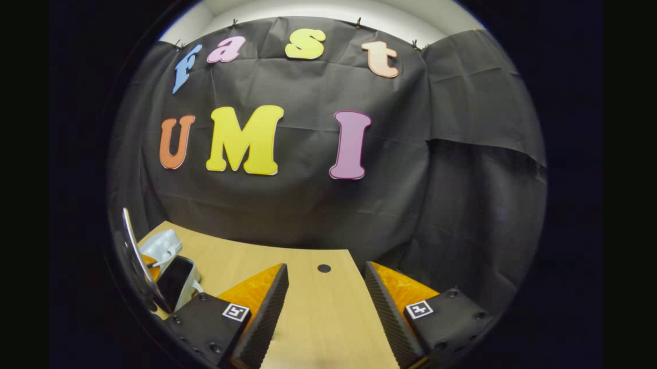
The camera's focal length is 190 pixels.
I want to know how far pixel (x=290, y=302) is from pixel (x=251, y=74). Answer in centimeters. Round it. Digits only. 103
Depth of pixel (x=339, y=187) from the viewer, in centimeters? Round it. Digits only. 78
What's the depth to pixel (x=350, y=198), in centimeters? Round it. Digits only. 81
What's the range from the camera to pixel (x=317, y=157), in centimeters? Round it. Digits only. 73
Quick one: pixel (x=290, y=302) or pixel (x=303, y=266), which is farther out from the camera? pixel (x=303, y=266)
